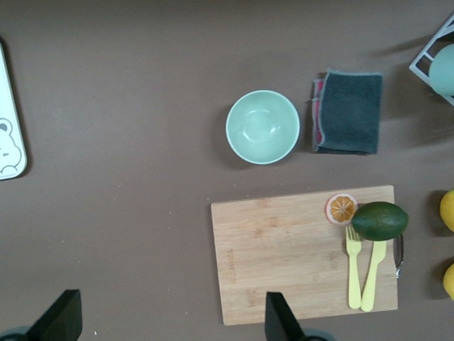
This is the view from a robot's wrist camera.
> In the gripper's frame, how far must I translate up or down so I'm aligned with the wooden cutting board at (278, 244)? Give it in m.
Down by 0.096m.
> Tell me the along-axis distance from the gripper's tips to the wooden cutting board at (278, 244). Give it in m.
Approximately 0.401m.
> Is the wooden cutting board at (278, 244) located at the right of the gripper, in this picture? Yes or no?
Yes.
